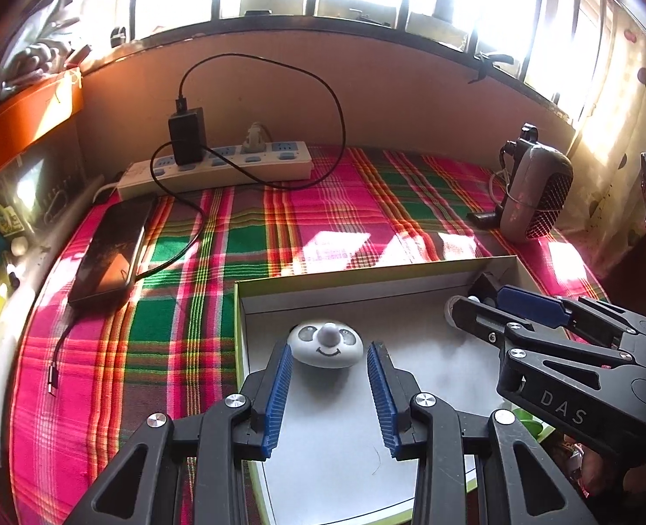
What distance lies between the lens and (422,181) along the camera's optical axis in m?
0.363

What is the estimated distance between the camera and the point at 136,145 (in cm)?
33.6

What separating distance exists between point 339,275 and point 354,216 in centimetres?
12.0

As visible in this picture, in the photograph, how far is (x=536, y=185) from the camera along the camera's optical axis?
218 mm

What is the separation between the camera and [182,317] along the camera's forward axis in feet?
0.567

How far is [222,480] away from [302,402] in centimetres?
10.4

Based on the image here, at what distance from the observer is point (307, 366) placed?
0.157m

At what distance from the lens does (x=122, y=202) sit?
259mm

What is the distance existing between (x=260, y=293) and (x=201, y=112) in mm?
261

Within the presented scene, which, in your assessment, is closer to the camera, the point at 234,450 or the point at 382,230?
the point at 234,450

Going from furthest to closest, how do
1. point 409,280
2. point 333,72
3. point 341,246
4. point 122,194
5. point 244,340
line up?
point 333,72, point 122,194, point 341,246, point 409,280, point 244,340

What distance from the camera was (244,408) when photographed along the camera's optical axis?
7.1cm

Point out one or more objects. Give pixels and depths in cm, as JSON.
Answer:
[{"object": "phone", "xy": [111, 251], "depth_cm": 19.7}, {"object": "panda-face toy", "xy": [326, 344], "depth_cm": 14.4}]

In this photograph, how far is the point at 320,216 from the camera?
0.270 metres

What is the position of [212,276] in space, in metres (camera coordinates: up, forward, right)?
(-0.011, 0.201, -0.088)

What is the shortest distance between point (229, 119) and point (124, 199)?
197 millimetres

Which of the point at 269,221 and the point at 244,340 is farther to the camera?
the point at 269,221

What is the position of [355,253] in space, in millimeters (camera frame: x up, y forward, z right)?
(8, 231, 28)
